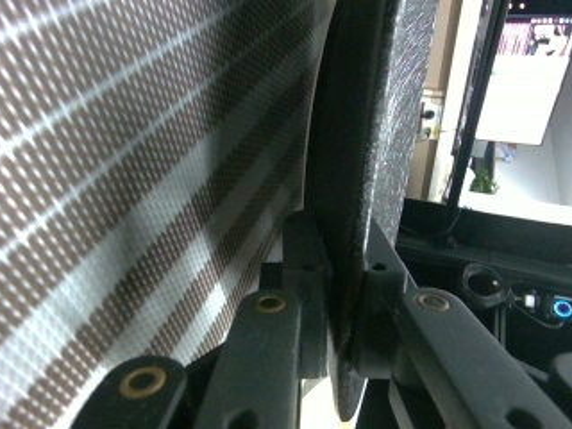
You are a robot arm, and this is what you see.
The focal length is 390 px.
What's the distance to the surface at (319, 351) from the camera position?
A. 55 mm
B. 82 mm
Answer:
B. 82 mm
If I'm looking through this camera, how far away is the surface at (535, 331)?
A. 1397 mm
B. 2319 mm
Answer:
A. 1397 mm
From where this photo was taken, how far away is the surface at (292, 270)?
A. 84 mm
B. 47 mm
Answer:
A. 84 mm
